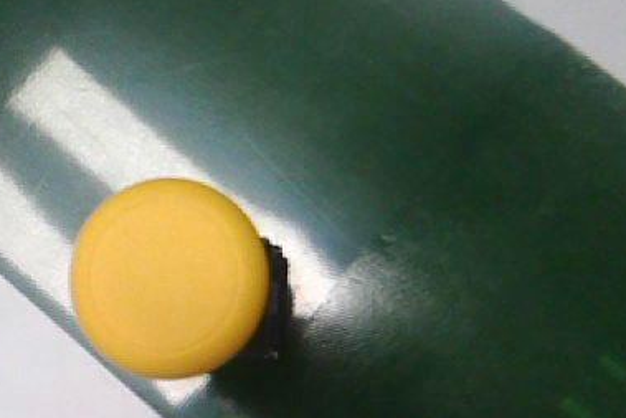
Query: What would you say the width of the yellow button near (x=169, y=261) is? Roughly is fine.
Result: Around 0.03 m
